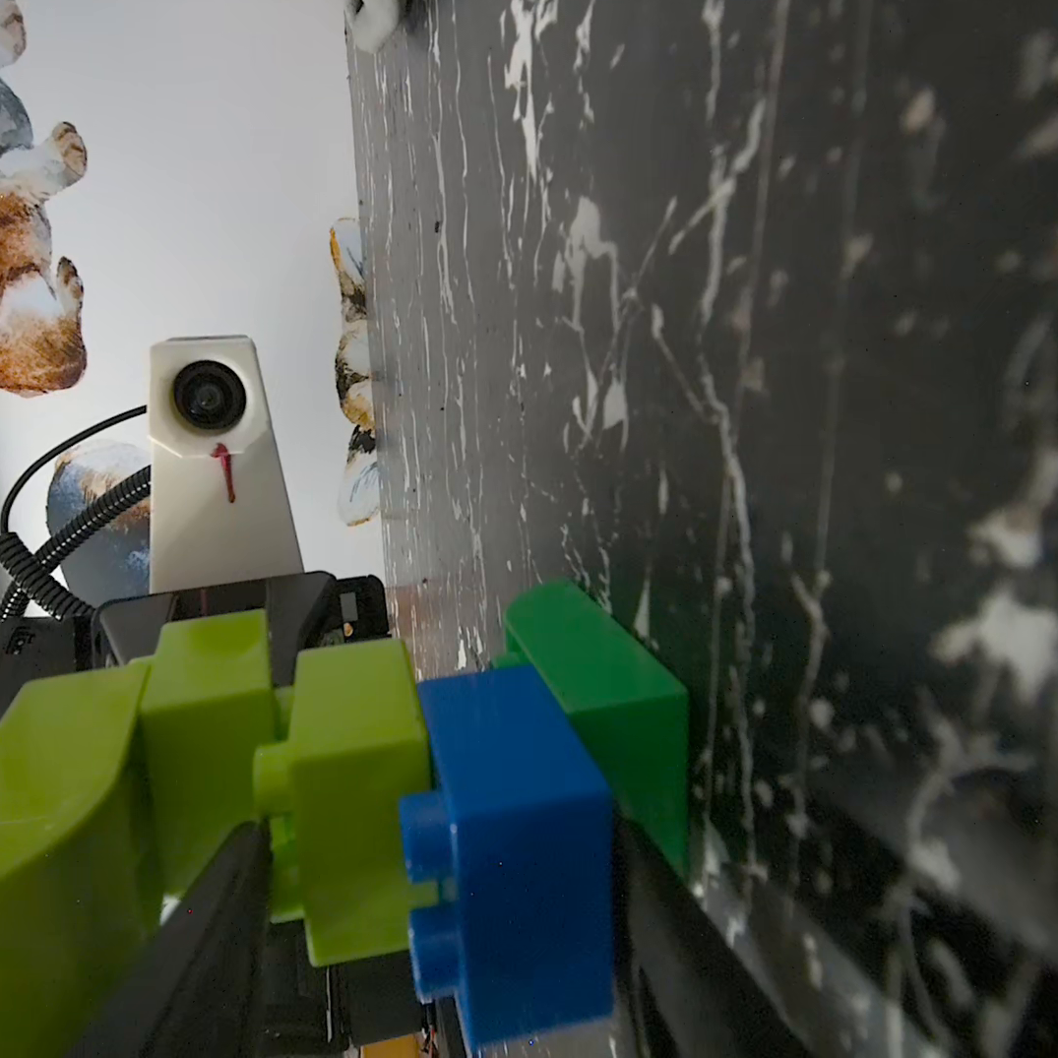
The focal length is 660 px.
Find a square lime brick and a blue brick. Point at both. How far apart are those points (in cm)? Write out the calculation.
Square lime brick: pixel (211, 719), depth ~ 9.6 cm
Blue brick: pixel (513, 949), depth ~ 7.7 cm
Difference in the image plane ~ 4.6 cm
Depth difference = 9.6 - 7.7 = 1.9 cm
Straight-line distance = sqrt(difference in the image plane**2 + depth difference**2) = sqrt(4.6**2 + 1.9**2) = 5.0 cm
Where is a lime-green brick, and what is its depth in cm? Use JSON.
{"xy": [348, 760], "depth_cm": 8.6}
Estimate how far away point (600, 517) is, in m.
0.121
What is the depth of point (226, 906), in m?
0.074
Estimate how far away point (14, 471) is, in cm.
66.5
